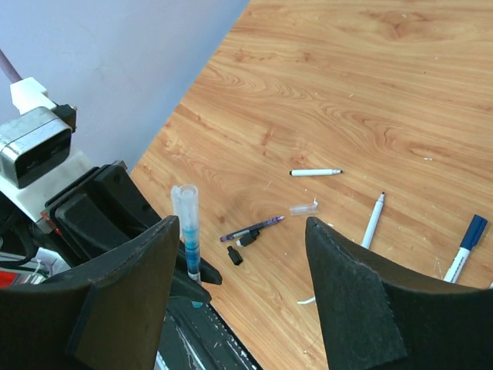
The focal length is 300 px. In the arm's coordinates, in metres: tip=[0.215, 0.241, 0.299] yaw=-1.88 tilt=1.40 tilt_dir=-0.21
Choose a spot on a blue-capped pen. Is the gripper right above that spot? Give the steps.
Blue-capped pen: at (478, 223)
Spot straight below the gripper: (361, 296)
Error right in the image: about 0.139 m
Error up in the image: about 0.061 m
Image right, in the arm's axes = (cos(yaw), sin(yaw)) = (cos(-1.88), sin(-1.88)) = (-0.304, -0.953)
Image up, in the arm's axes = (-sin(yaw), cos(yaw)) = (0.953, -0.304)
Move = error right * image right + error up * image up = 0.139 * (-0.304, -0.953) + 0.061 * (0.953, -0.304) = (0.016, -0.151) m
Target = tip + move = (0.215, 0.241) + (0.016, -0.151) = (0.231, 0.090) m
Length of the move = sqrt(0.016^2 + (-0.151)^2) = 0.152 m
Lined up (within 0.02 m)? 0.152 >= 0.02, so no
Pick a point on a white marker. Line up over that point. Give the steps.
White marker: at (375, 215)
Spot straight below the gripper: (361, 296)
Error right in the image: about 0.037 m
Error up in the image: about 0.095 m
Image right, in the arm's axes = (cos(yaw), sin(yaw)) = (cos(-1.88), sin(-1.88)) = (-0.304, -0.953)
Image up, in the arm's axes = (-sin(yaw), cos(yaw)) = (0.953, -0.304)
Move = error right * image right + error up * image up = 0.037 * (-0.304, -0.953) + 0.095 * (0.953, -0.304) = (0.079, -0.064) m
Target = tip + move = (0.215, 0.241) + (0.079, -0.064) = (0.294, 0.177) m
Length of the move = sqrt(0.079^2 + (-0.064)^2) = 0.102 m
Lined up to begin with (within 0.02 m)? 0.102 >= 0.02, so no
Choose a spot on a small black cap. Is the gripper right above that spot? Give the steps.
Small black cap: at (233, 253)
Spot straight below the gripper: (361, 296)
Error right in the image: about -0.185 m
Error up in the image: about 0.079 m
Image right, in the arm's axes = (cos(yaw), sin(yaw)) = (cos(-1.88), sin(-1.88)) = (-0.304, -0.953)
Image up, in the arm's axes = (-sin(yaw), cos(yaw)) = (0.953, -0.304)
Move = error right * image right + error up * image up = -0.185 * (-0.304, -0.953) + 0.079 * (0.953, -0.304) = (0.132, 0.152) m
Target = tip + move = (0.215, 0.241) + (0.132, 0.152) = (0.347, 0.393) m
Length of the move = sqrt(0.132^2 + 0.152^2) = 0.201 m
Lined up (within 0.02 m)? 0.201 >= 0.02, so no
